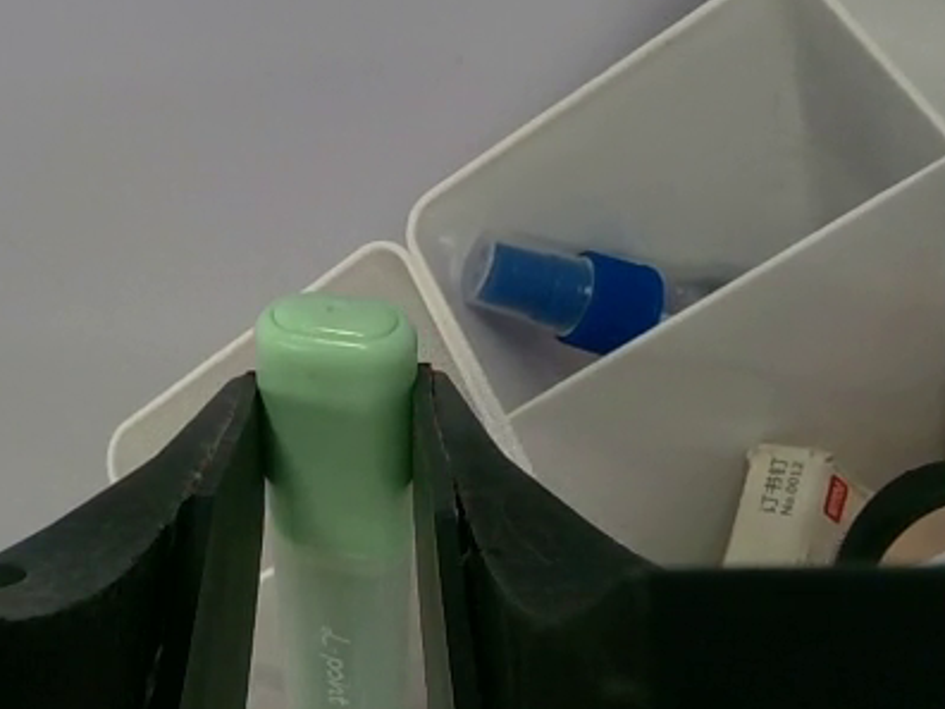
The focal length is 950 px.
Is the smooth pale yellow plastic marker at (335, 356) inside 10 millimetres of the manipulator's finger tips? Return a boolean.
false
